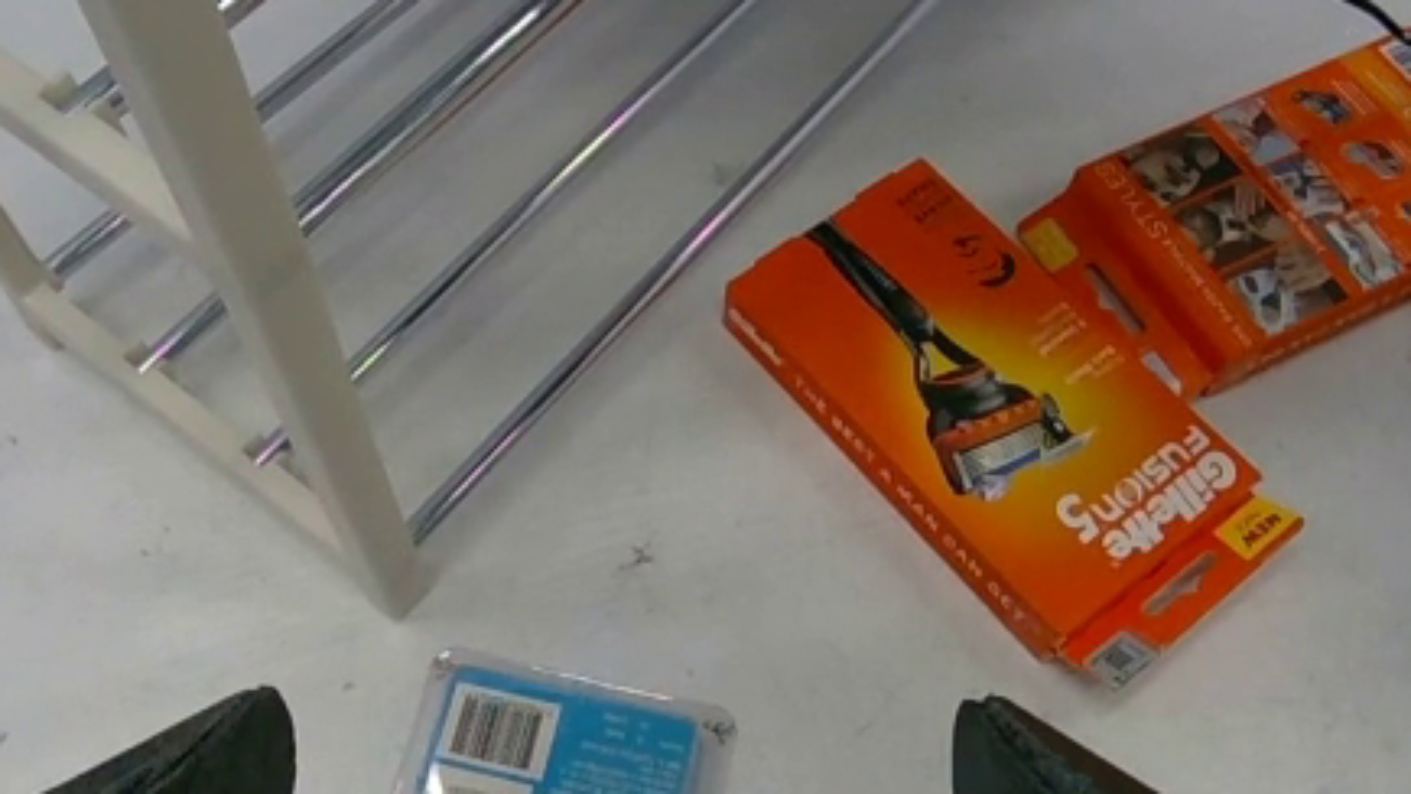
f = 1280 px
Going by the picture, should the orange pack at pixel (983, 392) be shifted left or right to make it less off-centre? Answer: left
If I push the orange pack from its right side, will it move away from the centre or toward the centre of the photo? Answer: toward the centre
